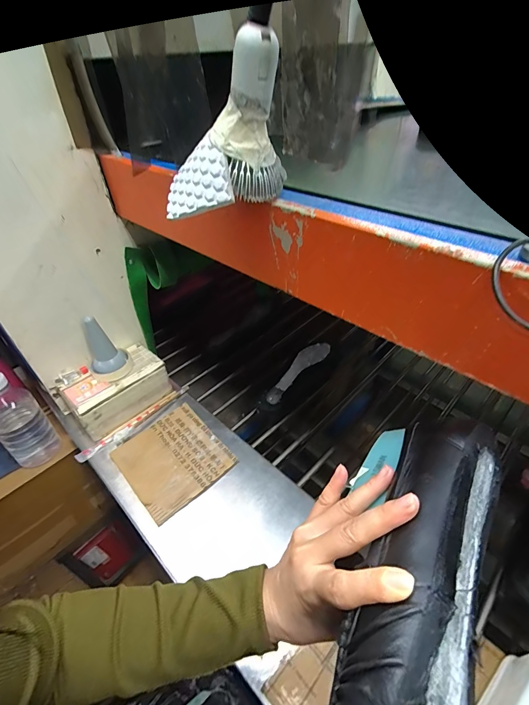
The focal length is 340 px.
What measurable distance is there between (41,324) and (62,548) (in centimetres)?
63.1

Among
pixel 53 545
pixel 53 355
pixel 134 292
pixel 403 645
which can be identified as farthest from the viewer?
pixel 53 545

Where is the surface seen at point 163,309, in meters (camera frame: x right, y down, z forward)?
(-0.317, -0.134, 1.069)

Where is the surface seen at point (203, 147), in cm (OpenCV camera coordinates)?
(-5.7, -19.4, 32.0)

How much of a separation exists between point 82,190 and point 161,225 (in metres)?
0.139

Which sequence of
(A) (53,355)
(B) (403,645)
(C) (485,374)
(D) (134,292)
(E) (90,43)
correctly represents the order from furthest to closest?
(D) (134,292) → (A) (53,355) → (E) (90,43) → (C) (485,374) → (B) (403,645)

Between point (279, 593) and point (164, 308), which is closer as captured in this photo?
point (279, 593)

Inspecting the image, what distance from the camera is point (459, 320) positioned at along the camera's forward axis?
10.57 inches

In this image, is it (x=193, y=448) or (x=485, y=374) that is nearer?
(x=485, y=374)

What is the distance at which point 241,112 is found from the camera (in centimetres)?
29.6

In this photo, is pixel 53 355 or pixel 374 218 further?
pixel 53 355

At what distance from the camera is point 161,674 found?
0.264m

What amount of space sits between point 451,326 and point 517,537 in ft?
1.652

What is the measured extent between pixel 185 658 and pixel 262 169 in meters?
0.419

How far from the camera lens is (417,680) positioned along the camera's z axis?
154 mm

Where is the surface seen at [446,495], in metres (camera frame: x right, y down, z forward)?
(0.116, 0.091, 0.215)

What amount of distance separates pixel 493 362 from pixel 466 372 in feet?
0.084

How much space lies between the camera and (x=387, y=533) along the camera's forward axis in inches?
8.51

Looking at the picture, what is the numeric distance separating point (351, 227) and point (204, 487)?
509mm

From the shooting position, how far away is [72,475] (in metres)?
0.813

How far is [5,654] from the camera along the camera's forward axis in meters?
0.216

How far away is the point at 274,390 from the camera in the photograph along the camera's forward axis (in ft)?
2.514

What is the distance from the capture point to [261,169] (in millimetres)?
322
